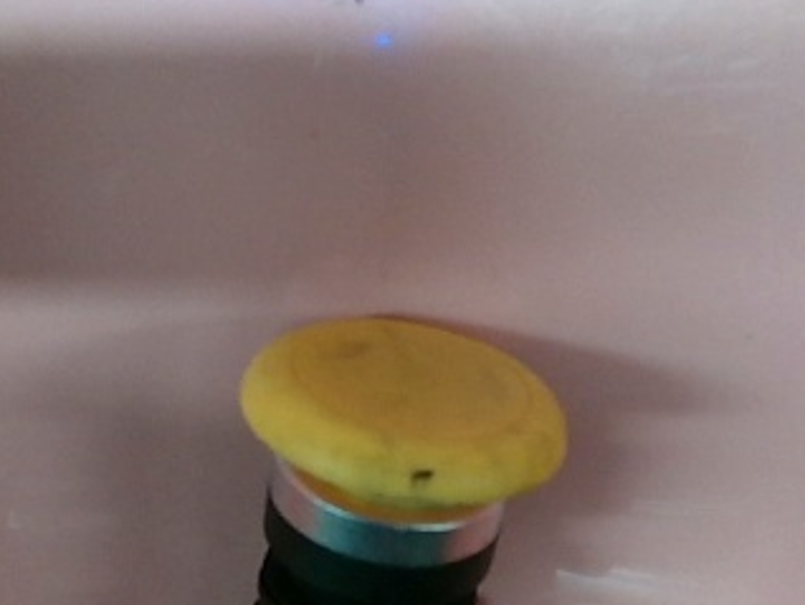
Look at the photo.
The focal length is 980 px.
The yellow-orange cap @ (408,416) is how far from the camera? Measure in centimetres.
Maybe 12.6 centimetres.
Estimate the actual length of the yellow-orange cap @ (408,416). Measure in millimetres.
43 millimetres end to end.
